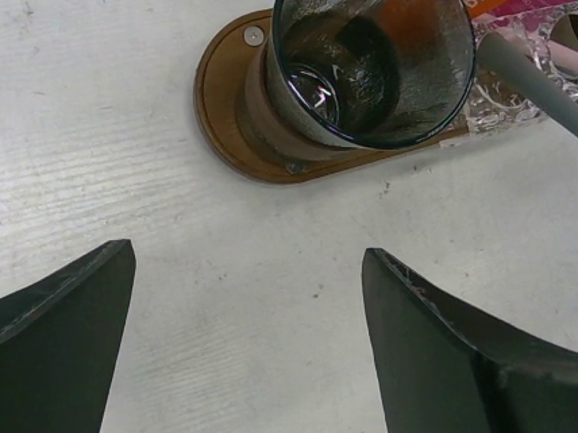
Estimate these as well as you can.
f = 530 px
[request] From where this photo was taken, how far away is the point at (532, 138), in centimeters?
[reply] 38.4
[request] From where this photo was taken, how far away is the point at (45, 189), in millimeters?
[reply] 282
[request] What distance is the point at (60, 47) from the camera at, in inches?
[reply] 11.3
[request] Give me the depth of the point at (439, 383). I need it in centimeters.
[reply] 8.6
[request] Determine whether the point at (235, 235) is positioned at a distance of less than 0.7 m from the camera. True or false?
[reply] True
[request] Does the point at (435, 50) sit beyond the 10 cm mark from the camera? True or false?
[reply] True
